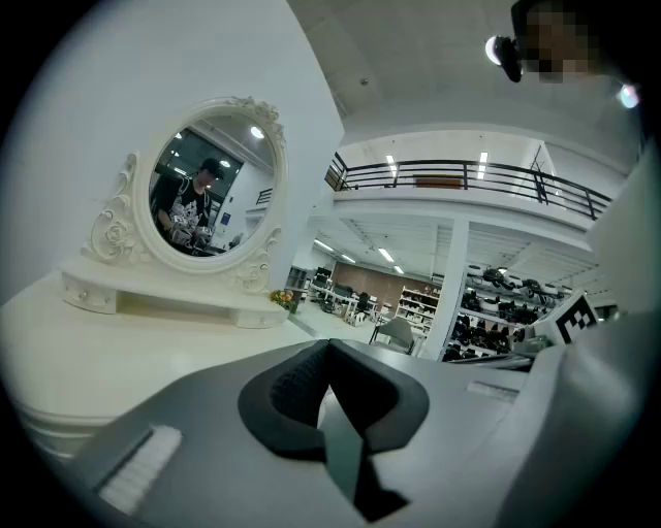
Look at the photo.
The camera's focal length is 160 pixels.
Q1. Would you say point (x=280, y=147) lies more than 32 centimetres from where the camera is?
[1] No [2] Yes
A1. [2] Yes

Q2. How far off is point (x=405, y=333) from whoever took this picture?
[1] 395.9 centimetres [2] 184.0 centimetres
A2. [2] 184.0 centimetres

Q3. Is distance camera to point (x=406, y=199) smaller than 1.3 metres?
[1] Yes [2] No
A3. [2] No

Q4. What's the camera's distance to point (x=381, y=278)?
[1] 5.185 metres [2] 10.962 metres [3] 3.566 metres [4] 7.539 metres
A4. [1] 5.185 metres

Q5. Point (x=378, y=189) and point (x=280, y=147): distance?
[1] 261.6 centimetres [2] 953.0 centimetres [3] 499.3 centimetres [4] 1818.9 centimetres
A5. [1] 261.6 centimetres

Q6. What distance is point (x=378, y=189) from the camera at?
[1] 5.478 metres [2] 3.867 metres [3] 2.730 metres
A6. [3] 2.730 metres

